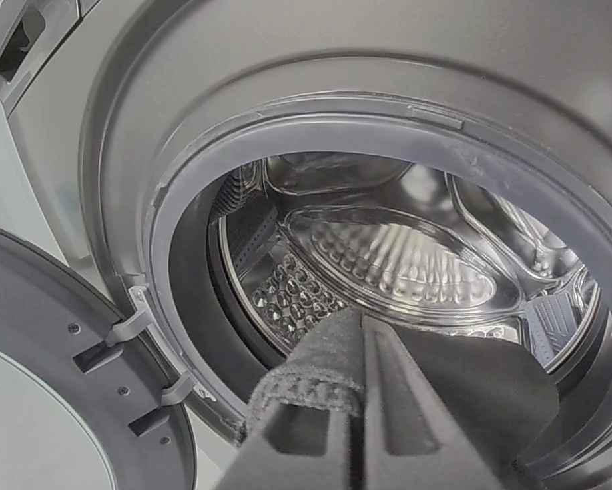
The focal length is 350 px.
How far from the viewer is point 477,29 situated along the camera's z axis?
0.093 meters

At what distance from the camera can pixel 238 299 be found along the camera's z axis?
35.3 centimetres

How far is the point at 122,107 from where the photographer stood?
19.5 cm

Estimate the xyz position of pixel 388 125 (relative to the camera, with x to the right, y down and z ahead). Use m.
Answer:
(0.031, -0.044, 0.123)

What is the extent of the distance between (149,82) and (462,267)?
0.460m

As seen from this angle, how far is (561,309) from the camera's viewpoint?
1.268ft

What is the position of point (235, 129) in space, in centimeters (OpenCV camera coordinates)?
(-3.4, -5.3, 15.7)

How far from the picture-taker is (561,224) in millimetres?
114

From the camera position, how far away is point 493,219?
16.45 inches

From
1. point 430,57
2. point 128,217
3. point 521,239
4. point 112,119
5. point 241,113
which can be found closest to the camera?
point 430,57

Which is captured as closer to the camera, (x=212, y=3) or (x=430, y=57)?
(x=430, y=57)

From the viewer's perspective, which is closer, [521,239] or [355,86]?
[355,86]

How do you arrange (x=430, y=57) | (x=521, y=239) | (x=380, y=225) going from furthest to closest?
(x=380, y=225)
(x=521, y=239)
(x=430, y=57)

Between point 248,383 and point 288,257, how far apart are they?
26.9cm

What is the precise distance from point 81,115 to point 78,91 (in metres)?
0.017

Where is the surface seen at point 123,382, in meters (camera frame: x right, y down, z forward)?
(-0.155, 0.124, 0.289)

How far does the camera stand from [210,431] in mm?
380

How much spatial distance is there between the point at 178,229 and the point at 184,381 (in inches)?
7.23

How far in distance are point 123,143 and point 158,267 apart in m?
0.090

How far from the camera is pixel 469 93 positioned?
0.108 m

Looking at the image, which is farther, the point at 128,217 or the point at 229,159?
the point at 128,217

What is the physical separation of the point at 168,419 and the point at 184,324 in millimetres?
108

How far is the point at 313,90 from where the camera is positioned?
134 mm
